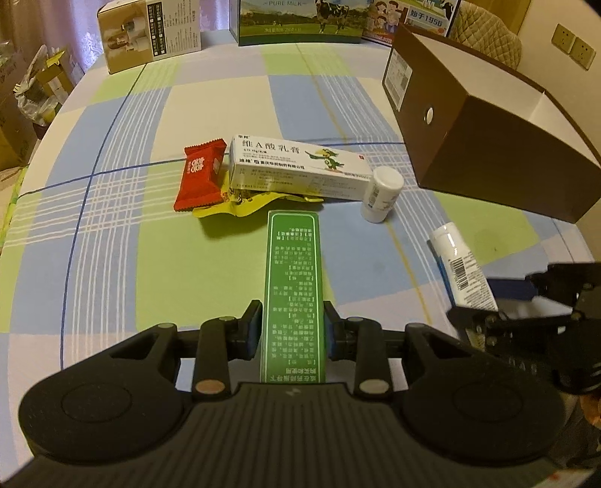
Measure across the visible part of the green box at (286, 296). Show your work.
True size ≈ 2.9 cm
Endpoints: (264, 296), (323, 298)
Size in the image = √((323 − 264)² + (298 − 296)²) = 59 px
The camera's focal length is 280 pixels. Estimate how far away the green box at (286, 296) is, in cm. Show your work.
Depth = focal length × true size / size in the image = 280 × 2.9 / 59 = 13.8 cm
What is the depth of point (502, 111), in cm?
17.6
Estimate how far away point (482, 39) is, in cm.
52.7
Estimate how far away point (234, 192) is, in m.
0.225
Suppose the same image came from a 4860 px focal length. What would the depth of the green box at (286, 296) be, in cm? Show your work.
Depth = focal length × true size / size in the image = 4860 × 2.9 / 59 = 238.9 cm
